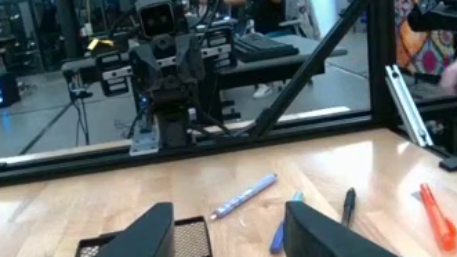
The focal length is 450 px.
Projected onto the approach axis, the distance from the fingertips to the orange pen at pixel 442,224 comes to 0.29 metres.
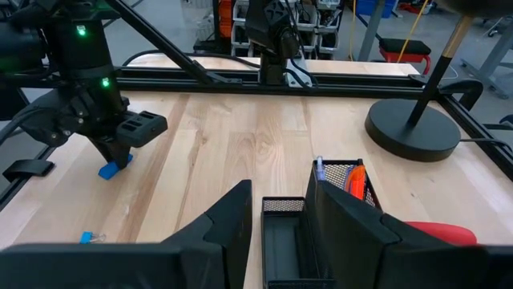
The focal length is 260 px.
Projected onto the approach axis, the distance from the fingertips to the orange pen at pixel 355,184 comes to 0.12 metres.
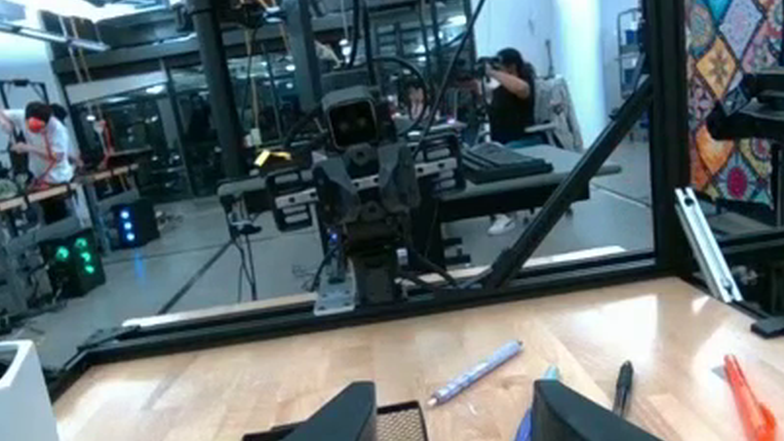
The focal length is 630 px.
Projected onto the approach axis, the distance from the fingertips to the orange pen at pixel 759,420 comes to 0.27 metres.
